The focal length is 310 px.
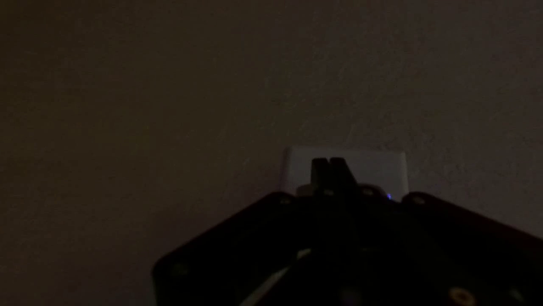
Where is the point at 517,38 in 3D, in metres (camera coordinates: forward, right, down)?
(0.253, 0.198, -0.094)

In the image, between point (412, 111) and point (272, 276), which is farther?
point (412, 111)

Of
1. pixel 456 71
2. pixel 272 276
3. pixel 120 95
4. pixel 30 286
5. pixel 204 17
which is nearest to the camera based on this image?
pixel 272 276

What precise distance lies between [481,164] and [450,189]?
2.8cm

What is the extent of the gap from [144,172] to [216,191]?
0.208ft

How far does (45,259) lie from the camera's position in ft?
0.706

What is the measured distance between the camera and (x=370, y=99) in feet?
0.793

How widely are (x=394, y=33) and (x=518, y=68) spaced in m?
0.098

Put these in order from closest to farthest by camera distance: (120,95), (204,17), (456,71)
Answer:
(456,71)
(120,95)
(204,17)

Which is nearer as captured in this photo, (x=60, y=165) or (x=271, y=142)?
(x=271, y=142)

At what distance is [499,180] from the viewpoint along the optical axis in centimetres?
19.3

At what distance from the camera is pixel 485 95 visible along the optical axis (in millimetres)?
227

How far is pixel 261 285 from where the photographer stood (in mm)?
115

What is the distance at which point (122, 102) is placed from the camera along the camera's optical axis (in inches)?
11.35

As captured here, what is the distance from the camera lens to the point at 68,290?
201 mm

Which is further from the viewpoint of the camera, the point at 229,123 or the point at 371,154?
the point at 229,123

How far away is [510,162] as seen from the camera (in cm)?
19.8

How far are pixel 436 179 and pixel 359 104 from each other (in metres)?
0.078

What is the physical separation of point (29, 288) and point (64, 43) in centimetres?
28.7

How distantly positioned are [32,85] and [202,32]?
0.186 metres

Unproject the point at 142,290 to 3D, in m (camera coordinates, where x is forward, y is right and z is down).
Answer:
(0.077, -0.032, 0.034)

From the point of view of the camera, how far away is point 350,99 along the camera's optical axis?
0.245 m

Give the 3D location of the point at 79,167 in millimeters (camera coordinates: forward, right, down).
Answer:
(253, -158, 10)
